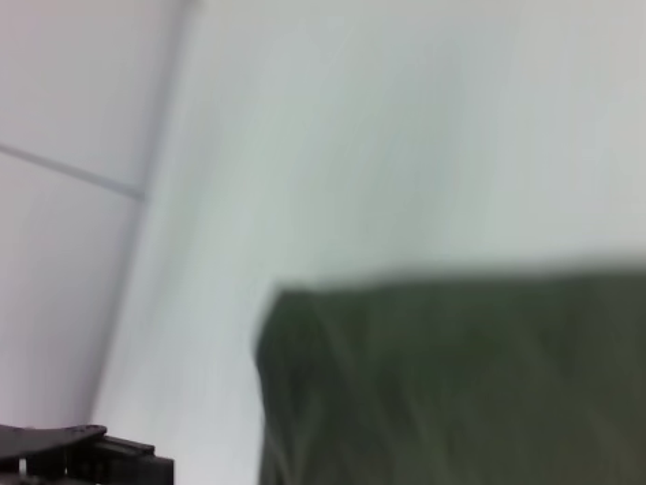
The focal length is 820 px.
Which is nearer in depth, the spot at pixel (566, 211) or the spot at pixel (48, 122)? The spot at pixel (566, 211).
How far off is the spot at pixel (0, 358) from the spot at pixel (512, 228)? Answer in cm. 62.3 cm.
Is the spot at pixel (376, 298) in excess of 90 cm from the lens? Answer yes or no. No.
